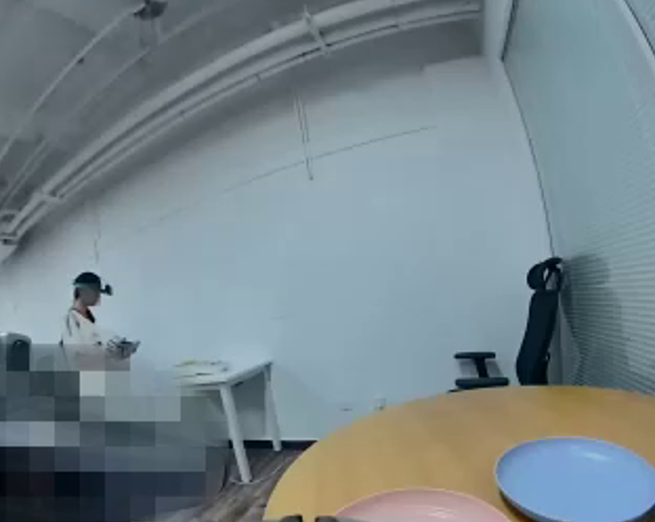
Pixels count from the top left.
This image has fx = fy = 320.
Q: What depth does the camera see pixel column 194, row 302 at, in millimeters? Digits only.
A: 2580
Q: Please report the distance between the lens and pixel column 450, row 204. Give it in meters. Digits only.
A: 2.095
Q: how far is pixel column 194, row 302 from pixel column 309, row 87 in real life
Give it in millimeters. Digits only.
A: 2017
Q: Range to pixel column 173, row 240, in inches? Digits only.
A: 107.4
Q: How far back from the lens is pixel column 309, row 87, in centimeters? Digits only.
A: 258.7
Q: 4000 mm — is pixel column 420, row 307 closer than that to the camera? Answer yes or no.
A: yes
